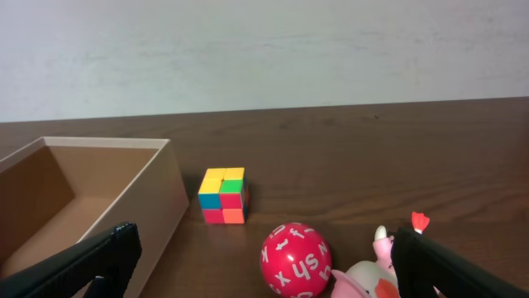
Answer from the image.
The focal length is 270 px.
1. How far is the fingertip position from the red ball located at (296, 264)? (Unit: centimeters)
13 centimeters
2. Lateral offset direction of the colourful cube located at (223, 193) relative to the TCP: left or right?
left
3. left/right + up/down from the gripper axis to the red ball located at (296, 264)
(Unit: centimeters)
right: 3 centimeters, then down: 10 centimeters
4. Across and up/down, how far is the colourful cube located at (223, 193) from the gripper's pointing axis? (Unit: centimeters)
left: 4 centimeters, then down: 10 centimeters
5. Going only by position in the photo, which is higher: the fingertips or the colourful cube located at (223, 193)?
the colourful cube located at (223, 193)
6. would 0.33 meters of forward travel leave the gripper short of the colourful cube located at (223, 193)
no
